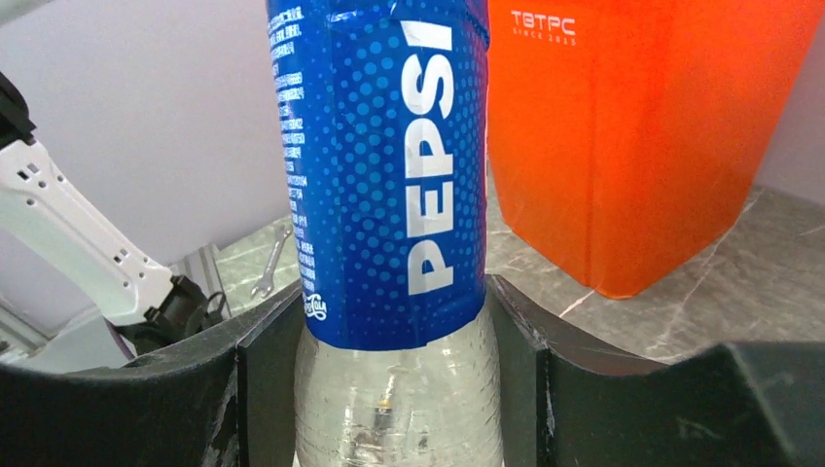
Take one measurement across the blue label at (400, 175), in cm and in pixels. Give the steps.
Real span ≈ 4.7 cm
Endpoints: (288, 175), (484, 175)
Span in the image = 484 − 288 = 196 px
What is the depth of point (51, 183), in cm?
37.6
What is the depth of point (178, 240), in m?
0.753
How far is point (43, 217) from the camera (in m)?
0.372
